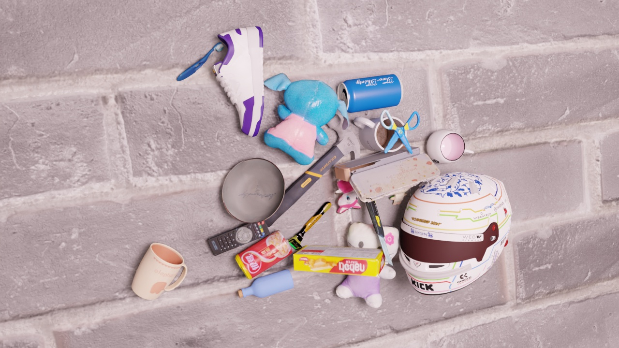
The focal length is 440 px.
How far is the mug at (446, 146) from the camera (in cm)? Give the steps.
Opposite edges: (426, 151), (473, 151)
Real size parallel to the image plane ~ 12.1 cm
Apparent size = 473 - 426 = 47 px
Distance from the camera = focal length * real size / apparent size = 440 * 12.1 / 47 = 113.3 cm
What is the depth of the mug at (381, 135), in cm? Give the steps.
Opposite edges: (352, 122), (403, 122)
Real size parallel to the image plane ~ 12.4 cm
Apparent size = 403 - 352 = 51 px
Distance from the camera = focal length * real size / apparent size = 440 * 12.4 / 51 = 107.0 cm
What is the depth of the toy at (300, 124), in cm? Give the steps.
Opposite edges: (306, 79), (306, 165)
Real size parallel to the image plane ~ 19.6 cm
Apparent size = 165 - 79 = 86 px
Distance from the camera = focal length * real size / apparent size = 440 * 19.6 / 86 = 100.3 cm
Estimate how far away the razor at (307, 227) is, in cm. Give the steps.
Opposite edges: (331, 205), (291, 246)
Real size parallel to the image plane ~ 14.3 cm
Apparent size = sqrt((331 - 291)**2 + (246 - 205)**2) = 57 px
Distance from the camera = focal length * real size / apparent size = 440 * 14.3 / 57 = 110.4 cm
